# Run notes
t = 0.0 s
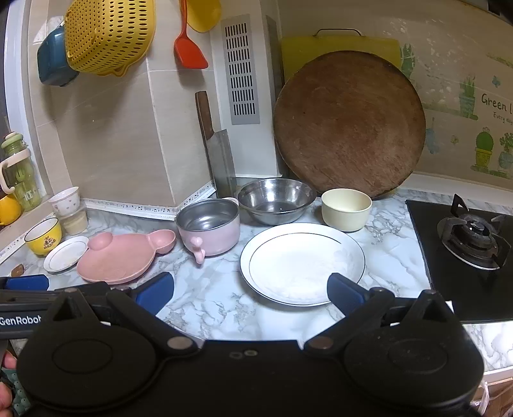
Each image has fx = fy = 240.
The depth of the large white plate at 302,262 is 40.4cm.
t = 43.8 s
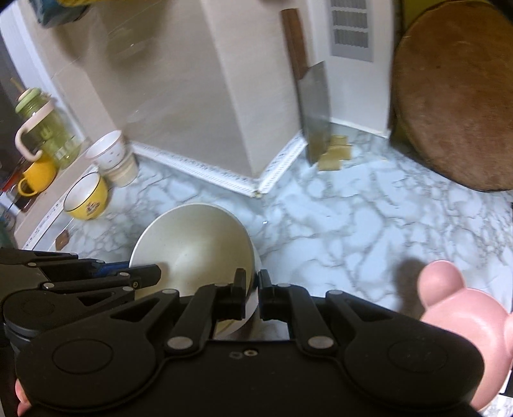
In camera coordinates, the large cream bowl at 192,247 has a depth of 20.1cm.
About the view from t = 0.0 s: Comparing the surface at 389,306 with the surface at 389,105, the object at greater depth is the surface at 389,105.
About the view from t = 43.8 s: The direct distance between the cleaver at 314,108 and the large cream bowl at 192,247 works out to 33.1cm.
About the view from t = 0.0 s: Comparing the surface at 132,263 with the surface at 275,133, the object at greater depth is the surface at 275,133.
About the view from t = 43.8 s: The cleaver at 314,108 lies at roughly 38.6cm from the camera.
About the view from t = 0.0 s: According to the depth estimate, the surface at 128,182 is 50.8cm from the camera.
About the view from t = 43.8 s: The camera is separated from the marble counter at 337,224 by 37.2cm.
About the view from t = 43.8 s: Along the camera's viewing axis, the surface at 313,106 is 38.0cm out.
